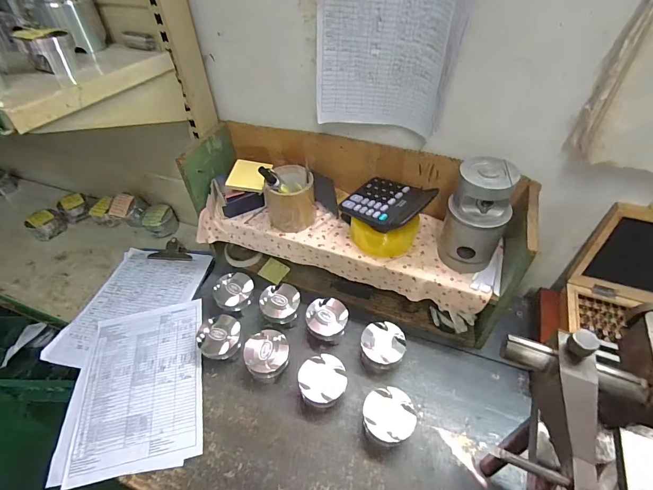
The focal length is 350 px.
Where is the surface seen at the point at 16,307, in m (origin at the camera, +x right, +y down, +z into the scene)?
(-0.730, 0.148, 0.831)

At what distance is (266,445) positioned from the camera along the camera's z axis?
57.4cm

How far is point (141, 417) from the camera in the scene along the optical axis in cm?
59.3

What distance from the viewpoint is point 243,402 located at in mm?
619

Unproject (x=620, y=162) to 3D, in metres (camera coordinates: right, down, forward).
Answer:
(0.397, -0.111, 0.477)

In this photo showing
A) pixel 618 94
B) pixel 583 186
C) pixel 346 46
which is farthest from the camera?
pixel 583 186

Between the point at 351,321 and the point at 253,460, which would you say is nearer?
the point at 253,460

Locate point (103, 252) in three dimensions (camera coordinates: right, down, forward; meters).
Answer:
(-0.573, 0.020, 0.907)

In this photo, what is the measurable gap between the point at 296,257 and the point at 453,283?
29.4cm

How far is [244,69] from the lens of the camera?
64.9 centimetres

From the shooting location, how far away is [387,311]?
28.74 inches

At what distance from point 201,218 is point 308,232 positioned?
0.723 ft

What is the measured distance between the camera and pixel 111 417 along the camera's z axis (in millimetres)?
596

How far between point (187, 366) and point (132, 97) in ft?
1.543

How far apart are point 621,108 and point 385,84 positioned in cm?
31.0

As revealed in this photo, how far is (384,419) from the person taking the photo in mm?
550

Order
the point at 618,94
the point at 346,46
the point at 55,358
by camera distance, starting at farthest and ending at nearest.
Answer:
1. the point at 55,358
2. the point at 346,46
3. the point at 618,94

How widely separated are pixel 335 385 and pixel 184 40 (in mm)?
630

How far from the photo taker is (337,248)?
2.120ft

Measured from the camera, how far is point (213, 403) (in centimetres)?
62.1

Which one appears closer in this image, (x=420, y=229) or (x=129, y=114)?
(x=129, y=114)

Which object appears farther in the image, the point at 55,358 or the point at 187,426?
the point at 55,358

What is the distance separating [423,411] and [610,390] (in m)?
0.352
